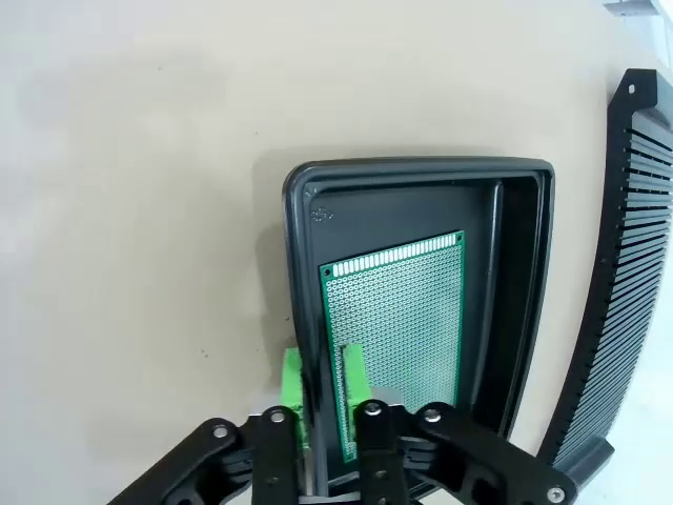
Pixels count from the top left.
Tell me the distance from the viewpoint to the surface at <515, 384>. Answer in mm. Roughly is fine.
Answer:
194
Tell me the distance from the viewpoint to the shallow glossy black plastic tray at pixel <526, 275>. Answer in mm. Roughly is fine.
Answer:
177
Tell me the distance from the viewpoint to the thin green perforated circuit board at pixel <405, 310>. Answer in mm. Roughly is fine.
Answer:
167
